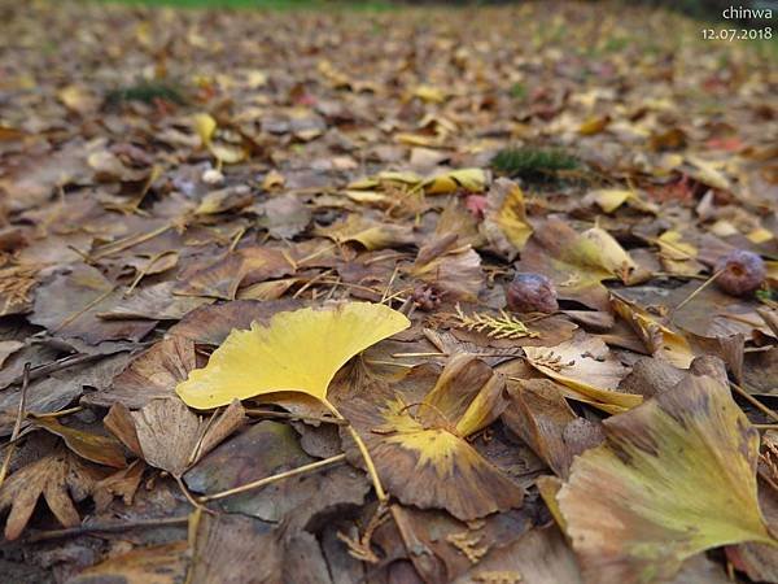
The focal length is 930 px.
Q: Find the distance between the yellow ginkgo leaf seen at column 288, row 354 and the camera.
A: Around 276 millimetres.
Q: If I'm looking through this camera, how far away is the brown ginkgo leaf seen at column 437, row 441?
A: About 251 millimetres.
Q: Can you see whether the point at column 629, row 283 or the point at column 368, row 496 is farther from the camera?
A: the point at column 629, row 283
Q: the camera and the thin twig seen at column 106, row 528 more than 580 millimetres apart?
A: No
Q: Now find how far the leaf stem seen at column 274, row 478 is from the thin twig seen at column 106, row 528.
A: It's about 45 millimetres.
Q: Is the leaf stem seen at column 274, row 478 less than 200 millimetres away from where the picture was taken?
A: No
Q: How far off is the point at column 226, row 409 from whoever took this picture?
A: The camera is 267 millimetres from the point at column 226, row 409.
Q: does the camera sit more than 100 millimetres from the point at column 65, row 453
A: Yes
